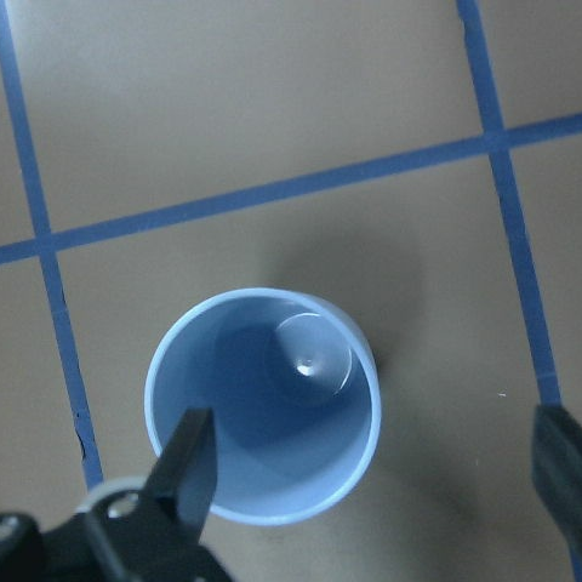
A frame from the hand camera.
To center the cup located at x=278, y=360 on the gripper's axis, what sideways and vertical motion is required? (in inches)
left 1.6 inches, down 0.9 inches

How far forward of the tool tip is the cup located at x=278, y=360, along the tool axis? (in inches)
about 4.9 inches

